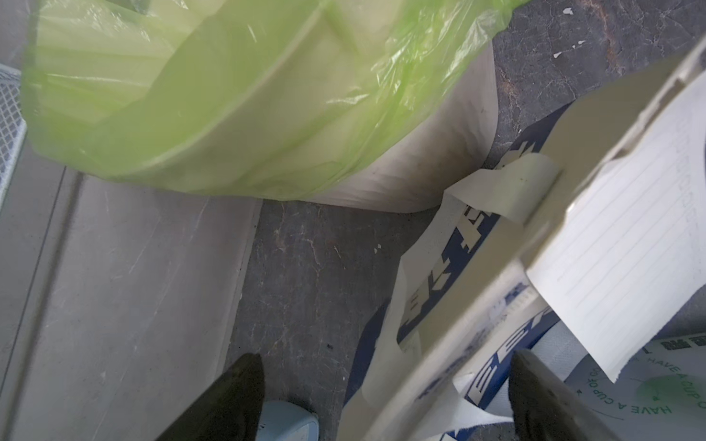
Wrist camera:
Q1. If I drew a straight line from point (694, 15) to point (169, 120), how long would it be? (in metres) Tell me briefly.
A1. Looks like 0.433 m.

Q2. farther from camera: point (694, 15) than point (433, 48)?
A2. yep

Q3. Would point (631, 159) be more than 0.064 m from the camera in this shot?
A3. yep

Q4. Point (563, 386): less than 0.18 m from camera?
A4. yep

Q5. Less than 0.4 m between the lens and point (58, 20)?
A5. yep

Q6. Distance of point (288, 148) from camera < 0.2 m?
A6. yep

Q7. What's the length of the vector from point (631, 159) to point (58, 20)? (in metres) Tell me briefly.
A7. 0.306 m

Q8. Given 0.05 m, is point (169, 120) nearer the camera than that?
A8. nope

